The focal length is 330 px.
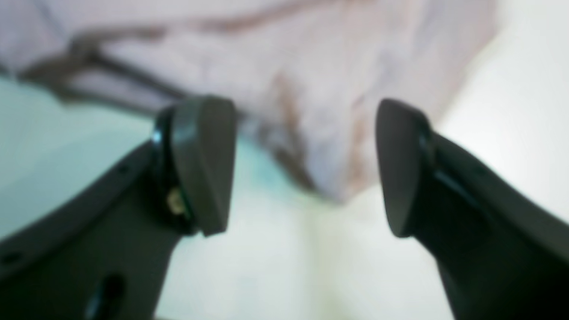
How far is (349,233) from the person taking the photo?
168 mm

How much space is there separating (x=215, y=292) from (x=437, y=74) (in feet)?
0.513

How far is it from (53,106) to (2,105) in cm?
2.6

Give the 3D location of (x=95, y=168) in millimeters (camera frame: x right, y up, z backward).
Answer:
(-96, -4, -175)

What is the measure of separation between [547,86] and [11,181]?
26.9 centimetres

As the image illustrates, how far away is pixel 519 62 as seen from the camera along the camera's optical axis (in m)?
0.142

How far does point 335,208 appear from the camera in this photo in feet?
0.543

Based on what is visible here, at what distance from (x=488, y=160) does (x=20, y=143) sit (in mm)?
233

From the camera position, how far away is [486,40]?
141mm

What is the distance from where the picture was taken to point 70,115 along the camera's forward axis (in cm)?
17.0

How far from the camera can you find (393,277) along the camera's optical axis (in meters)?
0.172

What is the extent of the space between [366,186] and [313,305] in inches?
2.78

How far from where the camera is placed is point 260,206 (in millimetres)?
169

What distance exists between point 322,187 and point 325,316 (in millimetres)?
73

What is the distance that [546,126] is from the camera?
0.480 feet

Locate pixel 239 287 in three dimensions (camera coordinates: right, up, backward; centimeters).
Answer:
(-2.3, -6.7, -17.9)

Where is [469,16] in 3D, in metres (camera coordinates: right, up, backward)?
(0.083, 0.065, -0.140)

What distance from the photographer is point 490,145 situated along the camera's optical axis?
0.495ft
